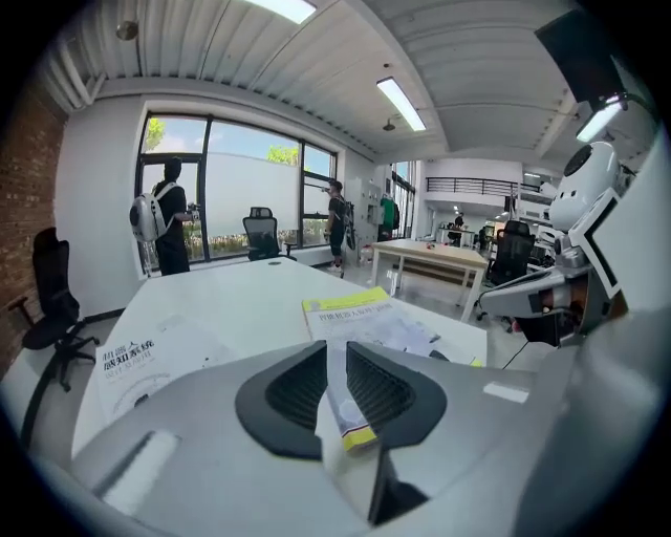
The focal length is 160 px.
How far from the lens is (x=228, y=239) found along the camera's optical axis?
210.5 centimetres

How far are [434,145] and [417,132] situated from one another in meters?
0.58

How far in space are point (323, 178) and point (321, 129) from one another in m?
0.99

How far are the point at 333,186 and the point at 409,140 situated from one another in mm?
2057

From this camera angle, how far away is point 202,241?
1824 mm

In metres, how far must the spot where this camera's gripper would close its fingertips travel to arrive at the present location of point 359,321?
0.17

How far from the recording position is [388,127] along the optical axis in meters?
1.82

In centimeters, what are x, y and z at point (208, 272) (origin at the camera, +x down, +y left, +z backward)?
(2.2, 46.1, -50.0)

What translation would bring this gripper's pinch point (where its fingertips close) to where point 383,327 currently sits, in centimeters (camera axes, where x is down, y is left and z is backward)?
(4.9, -7.7, -13.6)

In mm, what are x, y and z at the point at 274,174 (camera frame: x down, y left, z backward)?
(-1552, 977, -2363)

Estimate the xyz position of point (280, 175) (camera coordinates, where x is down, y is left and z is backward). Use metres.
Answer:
(-1.575, 0.894, -2.449)

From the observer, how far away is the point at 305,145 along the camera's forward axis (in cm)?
260.3

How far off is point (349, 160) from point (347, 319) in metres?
3.75

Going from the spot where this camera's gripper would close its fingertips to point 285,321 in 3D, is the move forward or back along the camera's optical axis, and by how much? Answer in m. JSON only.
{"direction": "forward", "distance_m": 0.164}

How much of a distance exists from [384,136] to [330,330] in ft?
12.83

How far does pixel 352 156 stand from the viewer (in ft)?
10.34

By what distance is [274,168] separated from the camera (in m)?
2.33

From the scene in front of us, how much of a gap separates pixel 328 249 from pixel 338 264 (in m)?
0.42

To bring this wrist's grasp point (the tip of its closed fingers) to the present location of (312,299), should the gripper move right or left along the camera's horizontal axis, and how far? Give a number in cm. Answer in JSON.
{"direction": "left", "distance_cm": 4.9}

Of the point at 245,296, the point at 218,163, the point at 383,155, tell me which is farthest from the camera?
the point at 383,155

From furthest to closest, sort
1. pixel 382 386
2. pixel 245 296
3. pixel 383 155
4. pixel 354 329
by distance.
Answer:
pixel 383 155 → pixel 245 296 → pixel 354 329 → pixel 382 386

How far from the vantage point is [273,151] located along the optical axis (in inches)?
87.91

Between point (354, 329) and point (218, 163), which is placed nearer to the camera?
point (354, 329)

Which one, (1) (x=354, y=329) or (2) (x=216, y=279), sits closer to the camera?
(1) (x=354, y=329)

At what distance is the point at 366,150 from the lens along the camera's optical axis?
10.797 feet

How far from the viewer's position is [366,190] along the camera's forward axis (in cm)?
299.4

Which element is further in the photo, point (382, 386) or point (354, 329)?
point (354, 329)
